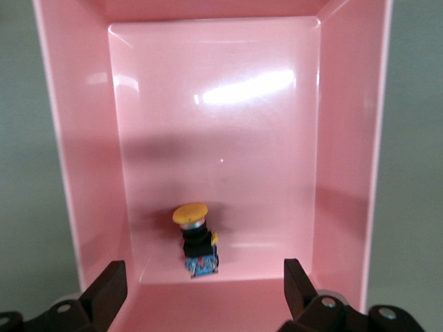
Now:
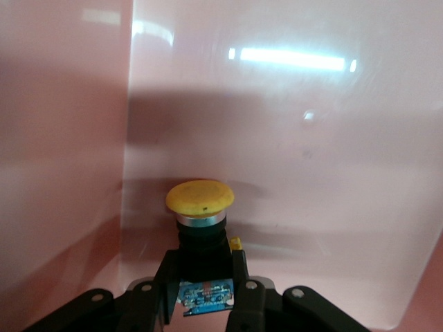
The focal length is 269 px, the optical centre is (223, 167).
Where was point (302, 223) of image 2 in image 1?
[233, 220]
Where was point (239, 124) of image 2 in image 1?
[183, 172]
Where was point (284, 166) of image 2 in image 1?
[213, 190]
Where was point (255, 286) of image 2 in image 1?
on the gripper
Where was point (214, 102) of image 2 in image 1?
[167, 164]
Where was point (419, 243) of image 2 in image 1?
[304, 219]
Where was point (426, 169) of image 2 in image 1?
[291, 176]
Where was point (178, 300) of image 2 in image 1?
on the gripper
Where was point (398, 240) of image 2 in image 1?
[291, 219]
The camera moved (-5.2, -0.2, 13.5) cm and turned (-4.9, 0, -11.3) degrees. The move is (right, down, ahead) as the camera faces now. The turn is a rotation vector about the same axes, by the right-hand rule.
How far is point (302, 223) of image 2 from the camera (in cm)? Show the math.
Match in image 1: (233, 220)
Lens distortion: small
With the camera's turn undone = (233, 220) rotated by (4.9, 0, 11.3) degrees = (225, 198)
Shift in x = 225 - 302 = -77 px
Pixels from centre = 225 - 223 = 2 px
Depth = (focal length * move right - pixels from centre * move ahead) / shift = (269 * (-5.2) - 2 * 13.5) / (-77) = (-1398.8 - 27) / (-77) = -1425.8 / (-77) = 18.5 cm
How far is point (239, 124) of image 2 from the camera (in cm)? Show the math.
Match in image 1: (183, 172)
Lens distortion: small
With the camera's turn undone = (183, 172) rotated by (4.9, 0, 11.3) degrees = (185, 141)
Shift in x = 185 - 239 = -54 px
Pixels from centre = 185 - 223 = -38 px
Depth = (focal length * move right - pixels from centre * move ahead) / shift = (269 * (-5.2) - (-38) * 13.5) / (-54) = (-1398.8 - (-513)) / (-54) = -885.8 / (-54) = 16.4 cm
